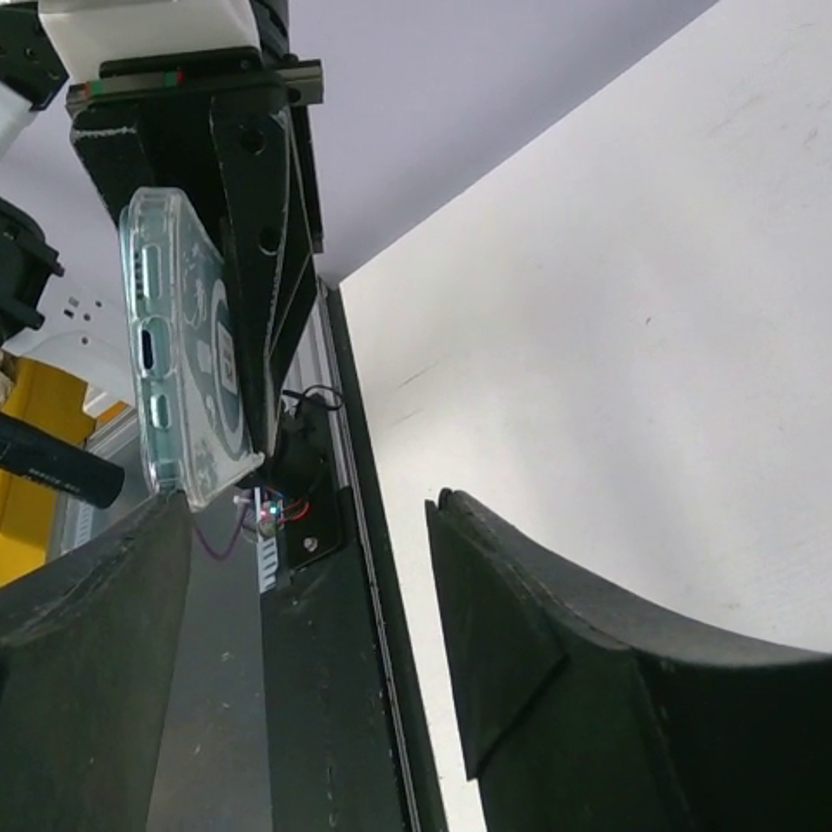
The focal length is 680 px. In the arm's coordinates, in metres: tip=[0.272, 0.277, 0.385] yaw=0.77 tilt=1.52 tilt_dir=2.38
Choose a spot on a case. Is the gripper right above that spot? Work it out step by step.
Case: at (198, 451)
Where the gripper would land: (742, 740)
Offset right in the picture ≈ -0.024 m
Offset up in the picture ≈ 0.017 m
Picture right, in the arm's axes = (cos(yaw), sin(yaw)) = (cos(0.77), sin(0.77)) = (0.718, 0.696)
Picture up, in the arm's axes = (-sin(yaw), cos(yaw)) = (-0.696, 0.718)
Move = offset right × picture right + offset up × picture up = -0.024 × (0.718, 0.696) + 0.017 × (-0.696, 0.718) = (-0.029, -0.004) m
Goal = tip + move = (0.272, 0.277) + (-0.029, -0.004) = (0.243, 0.273) m
Distance to move = √((-0.029)² + (-0.004)²) = 0.029 m
Lined up (within 0.02 m)? 0.029 ≥ 0.02, so no
